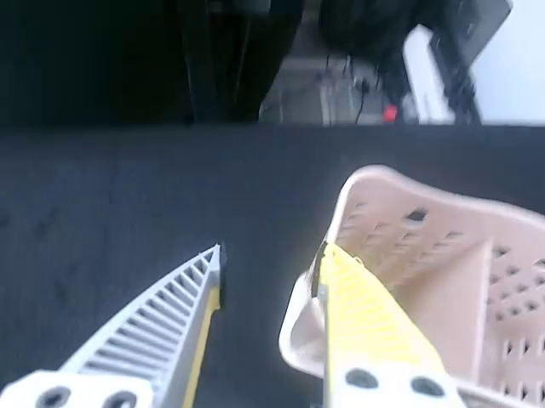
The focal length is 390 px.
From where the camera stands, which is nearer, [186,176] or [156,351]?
[156,351]

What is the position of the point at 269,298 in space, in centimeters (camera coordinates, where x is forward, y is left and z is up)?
(30.5, -0.6, -7.9)

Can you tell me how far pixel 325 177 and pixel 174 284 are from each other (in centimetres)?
27.0

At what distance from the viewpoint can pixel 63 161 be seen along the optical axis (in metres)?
0.363

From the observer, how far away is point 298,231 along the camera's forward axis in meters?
0.334

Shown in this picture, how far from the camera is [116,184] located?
352mm

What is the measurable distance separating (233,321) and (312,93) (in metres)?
1.102

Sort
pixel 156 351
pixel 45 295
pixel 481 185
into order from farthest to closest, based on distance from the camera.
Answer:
pixel 481 185, pixel 45 295, pixel 156 351

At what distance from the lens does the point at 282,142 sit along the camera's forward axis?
14.91 inches

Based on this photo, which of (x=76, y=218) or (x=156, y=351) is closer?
(x=156, y=351)

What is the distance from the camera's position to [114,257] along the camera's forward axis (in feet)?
1.046

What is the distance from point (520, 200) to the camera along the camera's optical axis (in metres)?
0.352

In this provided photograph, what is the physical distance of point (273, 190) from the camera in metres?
0.352

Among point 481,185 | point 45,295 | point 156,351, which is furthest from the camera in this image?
point 481,185

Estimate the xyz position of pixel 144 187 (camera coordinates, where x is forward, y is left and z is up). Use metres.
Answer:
(0.352, 0.107, 0.010)

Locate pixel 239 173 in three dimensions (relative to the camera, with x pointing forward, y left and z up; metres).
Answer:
(0.360, 0.021, 0.023)

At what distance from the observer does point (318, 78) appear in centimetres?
131.6

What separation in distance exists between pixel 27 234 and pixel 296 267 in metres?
0.228

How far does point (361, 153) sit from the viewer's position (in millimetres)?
374

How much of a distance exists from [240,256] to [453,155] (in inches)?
8.98

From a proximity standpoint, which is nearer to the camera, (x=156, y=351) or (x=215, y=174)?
(x=156, y=351)

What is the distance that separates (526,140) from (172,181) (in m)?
0.349

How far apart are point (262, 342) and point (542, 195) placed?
0.286 metres
